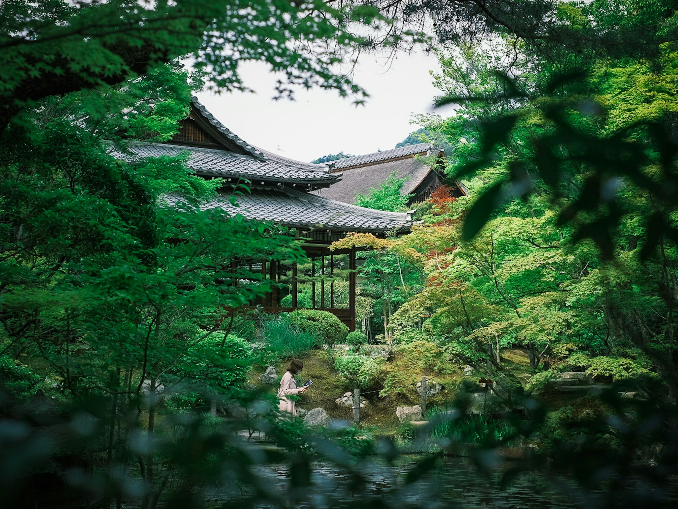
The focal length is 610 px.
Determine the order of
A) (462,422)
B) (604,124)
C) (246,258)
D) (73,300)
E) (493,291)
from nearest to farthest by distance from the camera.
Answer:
(462,422) → (73,300) → (246,258) → (604,124) → (493,291)

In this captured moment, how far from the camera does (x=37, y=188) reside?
484 cm

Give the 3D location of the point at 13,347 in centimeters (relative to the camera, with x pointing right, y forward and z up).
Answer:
(-283, 519, -81)

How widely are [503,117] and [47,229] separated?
442 centimetres

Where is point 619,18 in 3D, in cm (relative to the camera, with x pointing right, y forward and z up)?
(511, 1124, 429)

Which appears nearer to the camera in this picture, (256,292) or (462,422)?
(462,422)

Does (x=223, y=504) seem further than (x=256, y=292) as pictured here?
No

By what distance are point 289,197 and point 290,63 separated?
12.8m

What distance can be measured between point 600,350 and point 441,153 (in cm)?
703

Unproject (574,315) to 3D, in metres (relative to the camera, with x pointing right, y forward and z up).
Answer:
(3.54, 9.25, -0.92)

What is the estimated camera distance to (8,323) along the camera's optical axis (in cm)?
531

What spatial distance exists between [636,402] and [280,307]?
13206 mm

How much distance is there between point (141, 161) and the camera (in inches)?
376

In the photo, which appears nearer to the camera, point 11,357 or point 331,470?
point 331,470

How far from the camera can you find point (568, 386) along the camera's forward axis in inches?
397

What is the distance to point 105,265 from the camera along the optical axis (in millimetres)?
4248

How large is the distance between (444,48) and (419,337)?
5596 mm

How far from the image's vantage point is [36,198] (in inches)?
176

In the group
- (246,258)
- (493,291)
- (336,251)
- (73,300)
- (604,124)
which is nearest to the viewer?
(73,300)

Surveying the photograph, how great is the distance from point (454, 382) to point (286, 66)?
7962 millimetres

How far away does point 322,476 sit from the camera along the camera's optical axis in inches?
34.9

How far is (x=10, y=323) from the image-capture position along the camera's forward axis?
536 centimetres

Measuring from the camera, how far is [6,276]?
3.86 m
